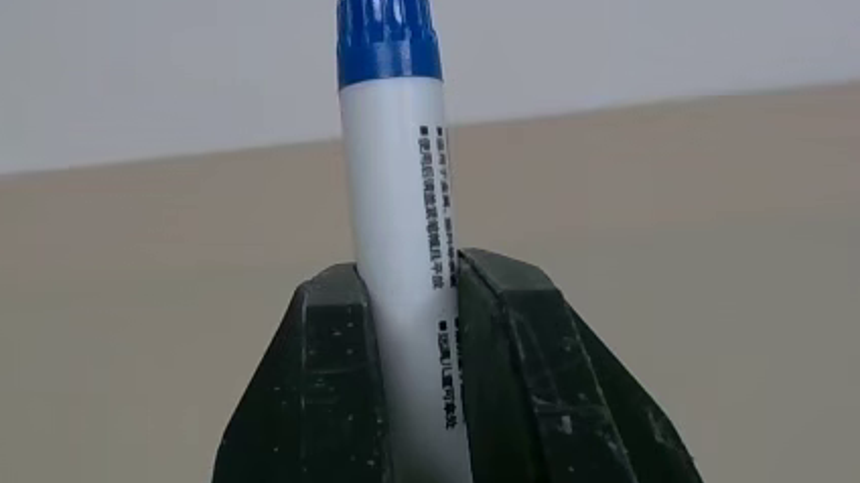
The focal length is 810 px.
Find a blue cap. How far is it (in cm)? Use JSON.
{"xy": [384, 19], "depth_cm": 9.3}
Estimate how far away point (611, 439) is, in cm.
6.3
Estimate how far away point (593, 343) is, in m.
0.07
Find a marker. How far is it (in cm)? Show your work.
Pixel: (390, 59)
Edge pixels: (357, 262), (454, 253)
Size in pixels = sqrt((454 - 357)^2 + (262 - 253)^2) = 97 px
True size: about 1.1 cm
Distance = focal length * true size / size in pixels = 810 * 1.1 / 97 = 9.2 cm
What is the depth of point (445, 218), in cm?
9.2
